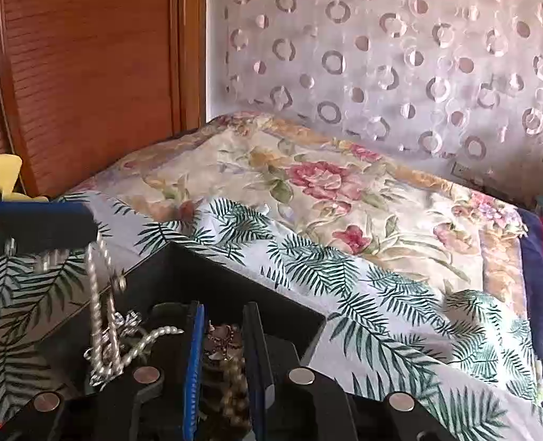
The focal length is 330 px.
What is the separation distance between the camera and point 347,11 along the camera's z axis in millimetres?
1562

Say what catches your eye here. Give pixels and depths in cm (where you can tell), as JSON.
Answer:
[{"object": "palm-leaf cloth", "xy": [410, 352], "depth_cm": 23.1}, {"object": "wooden wardrobe", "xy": [40, 35], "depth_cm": 60.8}, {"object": "black open box", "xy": [273, 305], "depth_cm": 20.0}, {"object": "necklace", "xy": [99, 299]}, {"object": "floral quilt", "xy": [333, 184], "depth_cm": 103.8}]

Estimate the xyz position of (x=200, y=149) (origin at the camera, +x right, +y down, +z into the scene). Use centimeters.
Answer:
(-23.4, -24.1, 105.9)

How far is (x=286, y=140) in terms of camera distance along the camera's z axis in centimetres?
126.7

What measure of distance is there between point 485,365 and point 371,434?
58.2cm

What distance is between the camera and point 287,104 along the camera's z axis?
203.9 centimetres

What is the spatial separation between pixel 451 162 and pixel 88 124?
187.6 centimetres

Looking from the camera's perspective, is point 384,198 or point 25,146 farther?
point 384,198

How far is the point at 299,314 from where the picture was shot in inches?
7.56

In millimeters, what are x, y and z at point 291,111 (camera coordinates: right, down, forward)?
(146, -707, 2045)

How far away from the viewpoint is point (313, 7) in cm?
162.0

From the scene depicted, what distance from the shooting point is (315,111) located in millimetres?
1980

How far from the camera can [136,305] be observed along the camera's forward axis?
0.693ft

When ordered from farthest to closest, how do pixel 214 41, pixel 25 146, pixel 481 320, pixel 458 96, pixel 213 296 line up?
pixel 214 41
pixel 458 96
pixel 25 146
pixel 481 320
pixel 213 296

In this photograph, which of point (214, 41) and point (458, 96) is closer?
point (458, 96)

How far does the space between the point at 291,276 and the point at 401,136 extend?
1.504m

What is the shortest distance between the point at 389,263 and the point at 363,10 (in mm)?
1521

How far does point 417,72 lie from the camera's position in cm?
157.8
